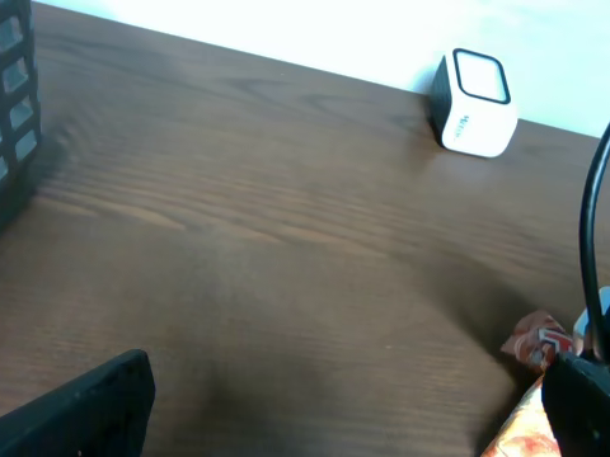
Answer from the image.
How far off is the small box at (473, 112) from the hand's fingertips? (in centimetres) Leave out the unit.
44.1
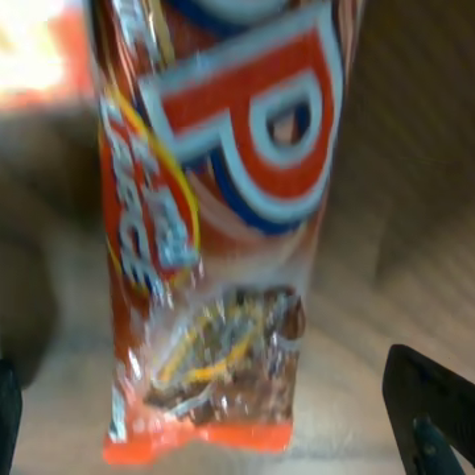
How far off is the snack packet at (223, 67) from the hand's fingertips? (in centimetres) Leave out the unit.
6.9
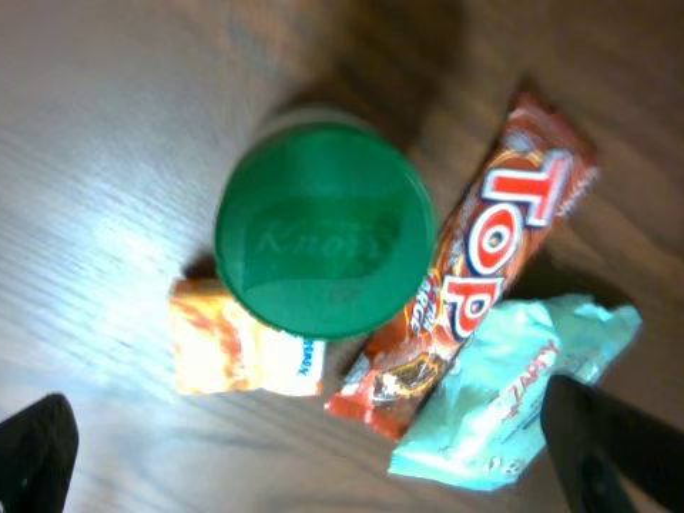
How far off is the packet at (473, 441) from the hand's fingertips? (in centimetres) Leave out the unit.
16.6
